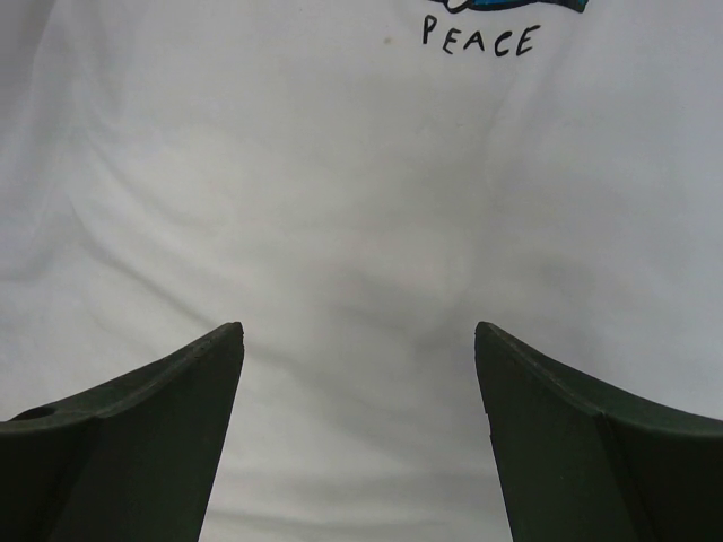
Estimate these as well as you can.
| lens-to-spot at (411, 172) distance (millimeters) | 186 |
| the spot at (236, 512) depth value (millimeters) | 264 |
| the spot at (23, 369) depth estimate (millimeters) | 327 |
| sensor-to-spot at (623, 107) distance (millimeters) | 153 |
| distance from the spot at (594, 364) to the spot at (23, 369) (millimeters) | 378 |
| distance from camera to the spot at (71, 435) (millimeters) | 62 |
| true distance the spot at (71, 435) to the spot at (157, 460) (millimeters) | 29 |
| depth at the spot at (594, 364) (millimeters) | 172 |
